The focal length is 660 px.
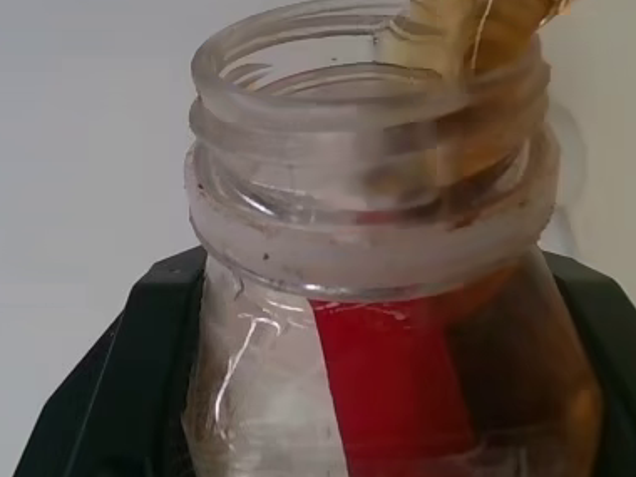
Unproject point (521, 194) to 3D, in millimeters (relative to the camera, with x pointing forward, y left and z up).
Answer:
(65, -20, 4)

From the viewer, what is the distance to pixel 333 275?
0.065 meters

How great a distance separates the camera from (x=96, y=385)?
0.067 m

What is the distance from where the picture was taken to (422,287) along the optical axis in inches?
2.55

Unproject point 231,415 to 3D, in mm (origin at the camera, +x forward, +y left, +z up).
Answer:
(68, 9, -18)

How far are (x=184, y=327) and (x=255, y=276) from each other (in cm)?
1.1

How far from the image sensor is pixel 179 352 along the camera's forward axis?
7.0 cm

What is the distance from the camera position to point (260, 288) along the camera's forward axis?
0.068 meters

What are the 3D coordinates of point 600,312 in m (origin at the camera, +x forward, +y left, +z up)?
(0.072, -0.030, -0.008)

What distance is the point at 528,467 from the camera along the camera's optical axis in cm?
6.4

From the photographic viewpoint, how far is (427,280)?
0.065m

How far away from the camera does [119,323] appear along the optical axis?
0.073m

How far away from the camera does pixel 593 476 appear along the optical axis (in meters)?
0.068

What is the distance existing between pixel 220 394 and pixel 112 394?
0.035ft
